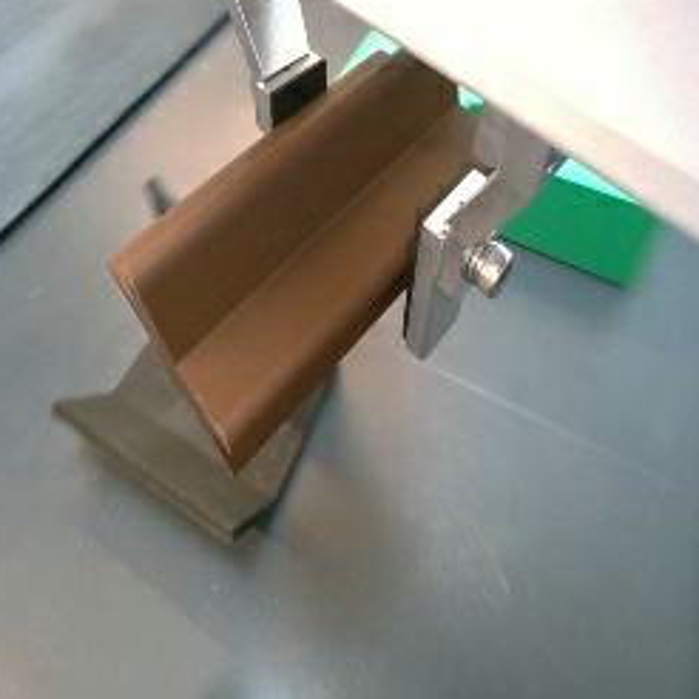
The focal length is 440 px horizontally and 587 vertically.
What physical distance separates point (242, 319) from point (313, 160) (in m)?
0.037

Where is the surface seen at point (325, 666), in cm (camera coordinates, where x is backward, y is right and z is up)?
(-20.6, -1.1, -11.1)

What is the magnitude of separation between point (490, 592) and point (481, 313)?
13.3cm

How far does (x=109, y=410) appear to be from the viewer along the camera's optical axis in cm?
24.8

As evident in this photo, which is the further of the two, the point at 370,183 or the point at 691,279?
the point at 691,279

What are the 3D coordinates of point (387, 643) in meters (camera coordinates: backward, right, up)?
(-0.210, 0.018, -0.104)

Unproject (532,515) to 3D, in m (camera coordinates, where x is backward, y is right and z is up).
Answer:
(-0.234, 0.096, -0.065)

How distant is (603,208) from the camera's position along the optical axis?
0.903 feet

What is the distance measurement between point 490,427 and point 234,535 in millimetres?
148

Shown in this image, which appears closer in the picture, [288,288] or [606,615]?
[288,288]

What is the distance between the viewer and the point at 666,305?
29.1 cm

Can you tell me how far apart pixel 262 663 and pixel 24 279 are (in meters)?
0.281

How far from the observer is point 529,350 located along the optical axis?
280mm

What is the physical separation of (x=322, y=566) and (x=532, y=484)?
117 mm

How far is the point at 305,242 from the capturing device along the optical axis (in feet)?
0.395

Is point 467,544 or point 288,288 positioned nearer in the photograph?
point 288,288

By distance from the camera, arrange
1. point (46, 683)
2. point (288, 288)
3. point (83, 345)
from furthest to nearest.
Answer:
point (83, 345) → point (46, 683) → point (288, 288)

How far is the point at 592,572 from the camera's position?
0.220 m

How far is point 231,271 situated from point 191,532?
16.5 cm

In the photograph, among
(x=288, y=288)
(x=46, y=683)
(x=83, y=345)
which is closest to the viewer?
(x=288, y=288)

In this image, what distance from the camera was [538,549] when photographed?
0.226 meters

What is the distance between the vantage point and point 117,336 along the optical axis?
0.298 meters

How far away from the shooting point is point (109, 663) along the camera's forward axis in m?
0.210
